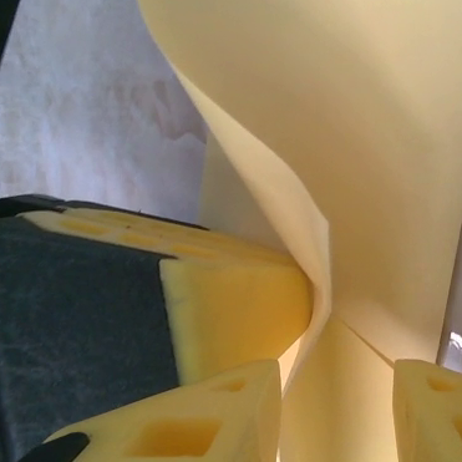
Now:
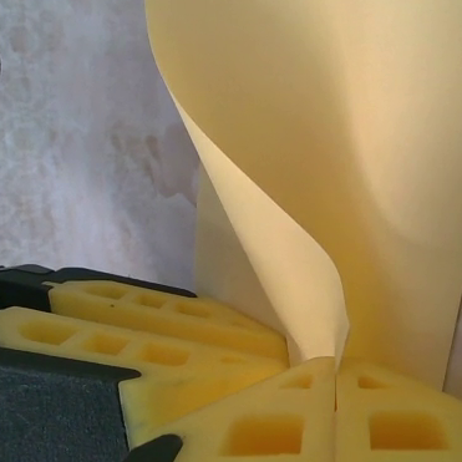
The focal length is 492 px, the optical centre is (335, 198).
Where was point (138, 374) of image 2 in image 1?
[175, 257]
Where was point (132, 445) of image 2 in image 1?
[171, 320]
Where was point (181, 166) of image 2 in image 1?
[190, 106]
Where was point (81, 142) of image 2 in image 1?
[81, 98]
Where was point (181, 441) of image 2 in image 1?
on the gripper
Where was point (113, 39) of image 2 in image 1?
out of view
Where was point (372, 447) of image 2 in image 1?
on the gripper
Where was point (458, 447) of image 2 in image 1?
on the gripper
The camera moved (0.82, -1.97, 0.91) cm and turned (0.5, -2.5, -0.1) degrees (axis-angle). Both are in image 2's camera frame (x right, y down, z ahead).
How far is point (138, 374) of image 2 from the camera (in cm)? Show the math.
Match in image 1: (175, 257)
Lens distortion: small
Corrected for the turn = (175, 257) rotated by (-0.5, 2.5, 0.1) degrees = (198, 260)
Shift in y = 260 - 374 = -114 px
Pixels from centre = 260 - 198 = 62 px
Depth = (focal length × move down - pixels from centre × move ahead) / shift = (492 × (-1.97) - 62 × 0.91) / (-114) = (-969.24 - 56.42) / (-114) = -1025.66 / (-114) = 9.0 cm
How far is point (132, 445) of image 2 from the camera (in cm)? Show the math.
Match in image 1: (171, 320)
Lens distortion: small
Corrected for the turn = (171, 320) rotated by (-0.5, 2.5, 0.1) degrees = (194, 323)
Shift in y = 323 - 445 = -122 px
Pixels from centre = 323 - 198 = 125 px
Depth = (focal length × move down - pixels from centre × move ahead) / shift = (492 × (-1.97) - 125 × 0.91) / (-122) = (-969.24 - 113.75) / (-122) = -1082.99 / (-122) = 8.9 cm
